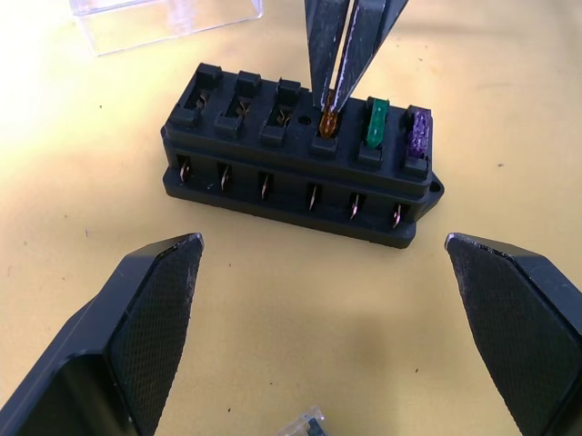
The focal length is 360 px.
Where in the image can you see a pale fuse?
[305, 425]

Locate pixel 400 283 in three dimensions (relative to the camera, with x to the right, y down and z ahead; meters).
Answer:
(0.037, 0.024, 0.121)

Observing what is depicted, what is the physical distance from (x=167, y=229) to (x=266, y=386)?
6.4 centimetres

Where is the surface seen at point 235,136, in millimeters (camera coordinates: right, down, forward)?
(-18, -25, 117)

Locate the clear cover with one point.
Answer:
(167,18)

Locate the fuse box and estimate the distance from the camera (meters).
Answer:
(299, 153), 0.115 meters

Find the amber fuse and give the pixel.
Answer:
(328, 121)

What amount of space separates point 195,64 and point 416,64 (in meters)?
0.108

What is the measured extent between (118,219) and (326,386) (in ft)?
0.299

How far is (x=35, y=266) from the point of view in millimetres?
119

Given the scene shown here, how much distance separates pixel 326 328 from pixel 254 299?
0.98 inches

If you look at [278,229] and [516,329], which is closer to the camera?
[516,329]

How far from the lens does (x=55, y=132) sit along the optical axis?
0.149 m

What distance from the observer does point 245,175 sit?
12.5 cm

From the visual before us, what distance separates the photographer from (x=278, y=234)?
0.429 ft

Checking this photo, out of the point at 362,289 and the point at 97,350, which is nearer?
the point at 97,350

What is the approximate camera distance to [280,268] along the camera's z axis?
12.4 cm

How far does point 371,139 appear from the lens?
11.3cm

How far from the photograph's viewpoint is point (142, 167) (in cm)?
14.2

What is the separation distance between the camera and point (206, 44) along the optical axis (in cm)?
18.0

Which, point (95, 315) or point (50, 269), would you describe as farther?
point (50, 269)
